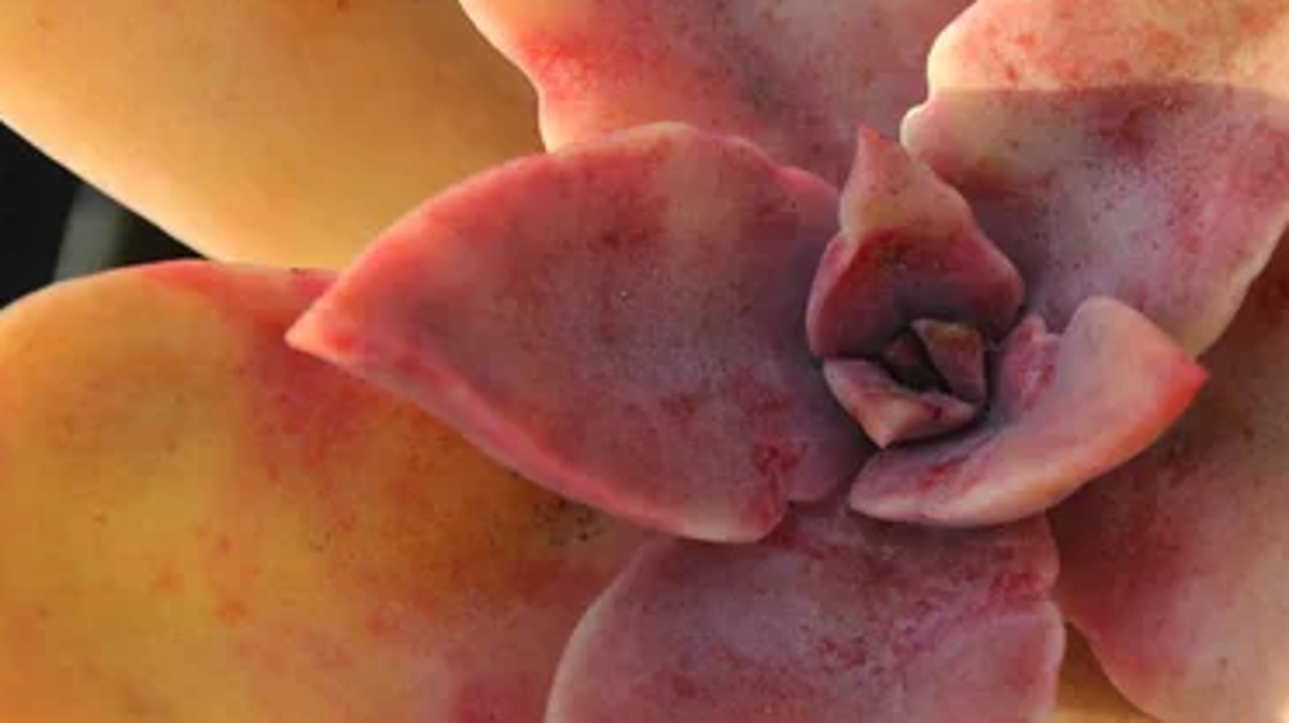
[INFO] the central bud at (908, 300) camera range: 0.166 metres.
[INFO] the spot at (783, 470) camera range: 0.164 metres.
[INFO] camera-to-spot at (210, 446) distance: 0.158 metres.
[INFO] the spot at (602, 196) depth from viewpoint: 0.155 metres.
